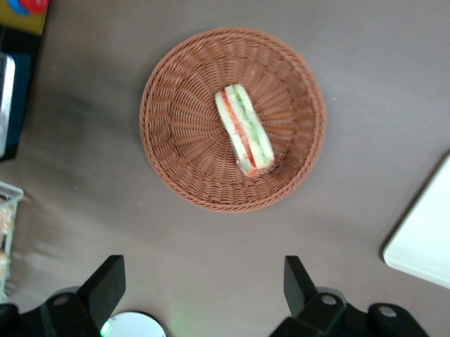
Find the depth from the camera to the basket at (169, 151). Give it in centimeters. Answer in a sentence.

Relative to the camera, the basket at (169, 151) sits at a depth of 48.3 cm.

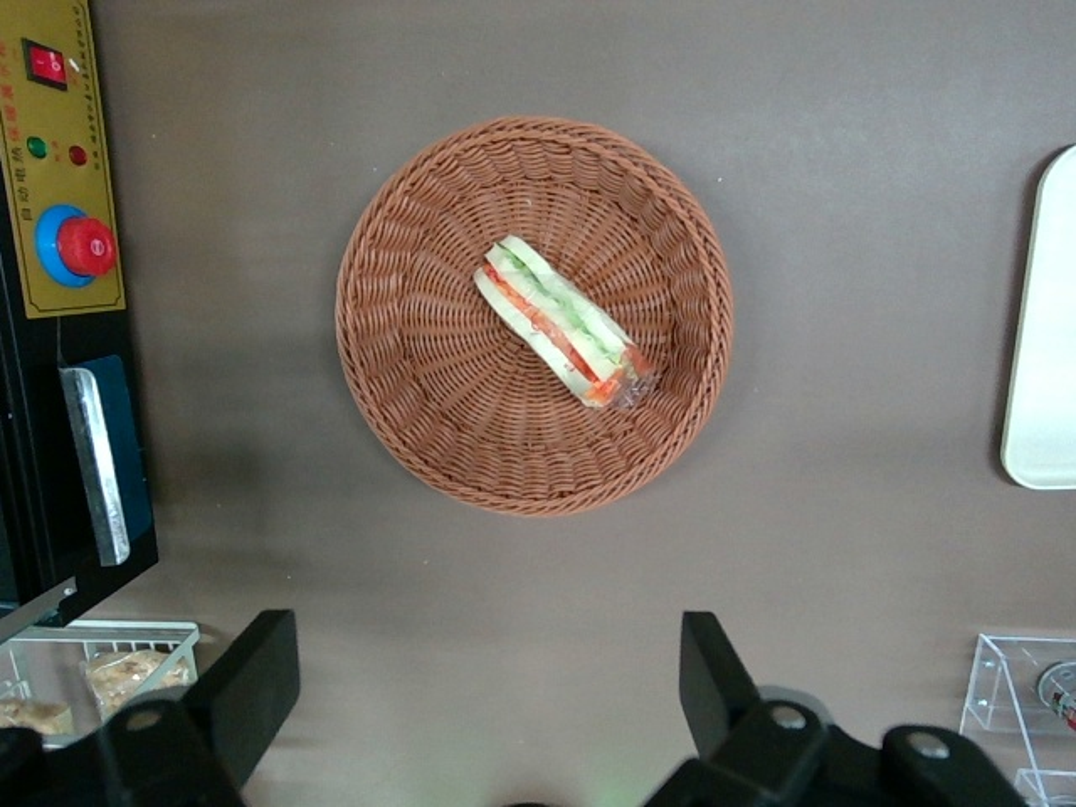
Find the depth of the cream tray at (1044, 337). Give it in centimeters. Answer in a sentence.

Relative to the camera, the cream tray at (1044, 337) sits at a depth of 49.8 cm.

